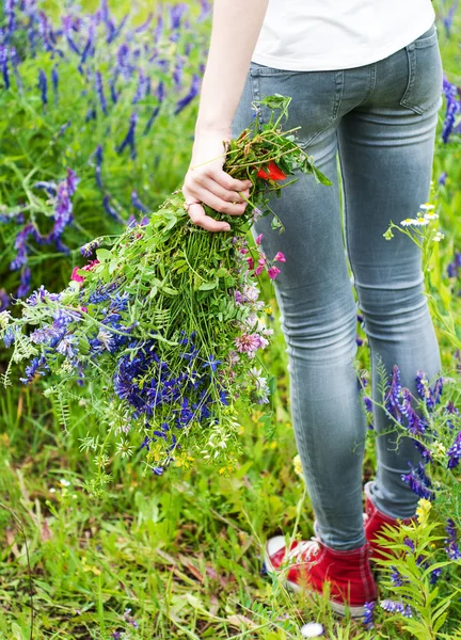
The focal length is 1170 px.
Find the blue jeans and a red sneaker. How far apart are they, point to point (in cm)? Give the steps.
Blue jeans: at (381, 266), depth ≈ 208.6 cm
Red sneaker: at (323, 570), depth ≈ 224.8 cm
Difference in the image plane ≈ 58.2 cm
Depth difference = 224.8 - 208.6 = 16.2 cm
Distance = sqrt(difference in the image plane^2 + depth difference^2) = sqrt(58.2^2 + 16.2^2) = 60.4 cm
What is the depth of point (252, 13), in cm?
174.3
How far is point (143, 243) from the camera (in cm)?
184.5
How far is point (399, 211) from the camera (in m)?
2.04
